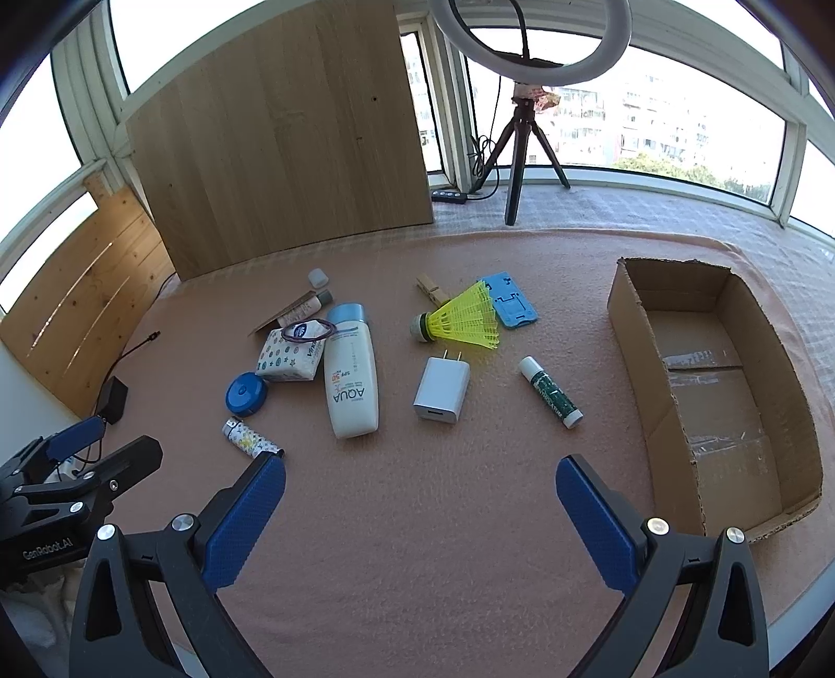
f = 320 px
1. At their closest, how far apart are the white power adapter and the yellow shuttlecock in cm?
1.8
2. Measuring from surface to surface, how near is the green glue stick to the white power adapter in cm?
4.5
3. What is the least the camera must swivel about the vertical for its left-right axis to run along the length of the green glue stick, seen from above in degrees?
65
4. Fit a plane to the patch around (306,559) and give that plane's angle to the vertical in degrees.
90
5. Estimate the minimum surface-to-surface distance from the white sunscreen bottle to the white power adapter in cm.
3.2
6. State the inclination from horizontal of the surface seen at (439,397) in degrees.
1
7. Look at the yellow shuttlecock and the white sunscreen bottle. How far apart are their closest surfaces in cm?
3.7
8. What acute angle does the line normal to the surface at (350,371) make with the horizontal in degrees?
83
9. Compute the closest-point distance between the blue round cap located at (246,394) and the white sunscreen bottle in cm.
7.6
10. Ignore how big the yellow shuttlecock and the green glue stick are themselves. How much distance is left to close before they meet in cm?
2.8
